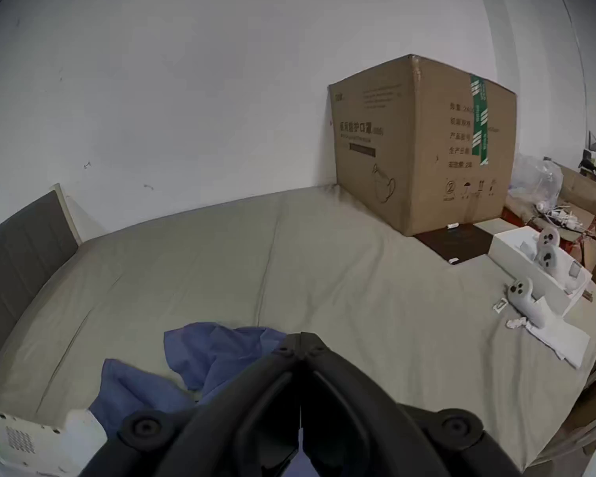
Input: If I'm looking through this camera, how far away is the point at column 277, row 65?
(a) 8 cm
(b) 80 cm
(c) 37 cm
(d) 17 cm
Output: (b)
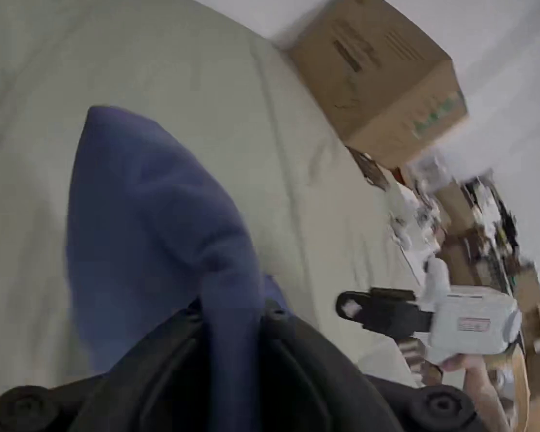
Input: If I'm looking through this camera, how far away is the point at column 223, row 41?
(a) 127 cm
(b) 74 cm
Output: (b)
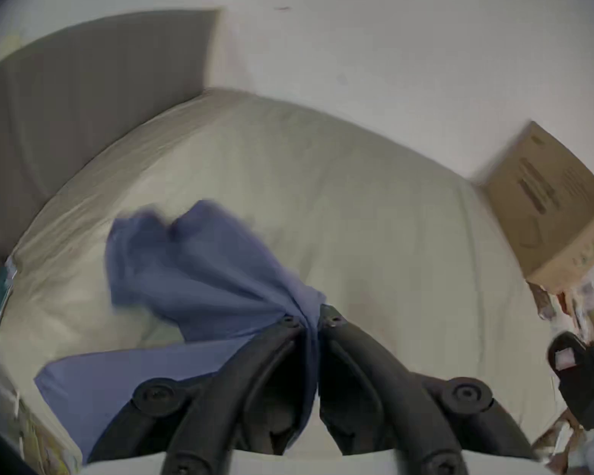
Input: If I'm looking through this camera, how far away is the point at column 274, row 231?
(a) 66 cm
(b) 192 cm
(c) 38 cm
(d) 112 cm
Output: (c)
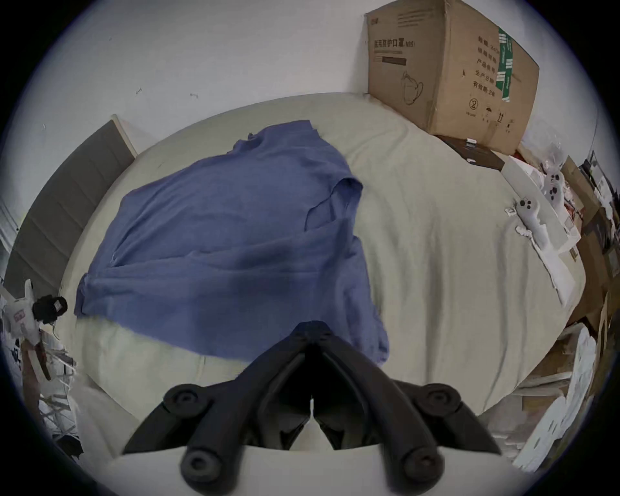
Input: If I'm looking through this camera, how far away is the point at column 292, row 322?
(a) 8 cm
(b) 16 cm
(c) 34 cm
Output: (b)
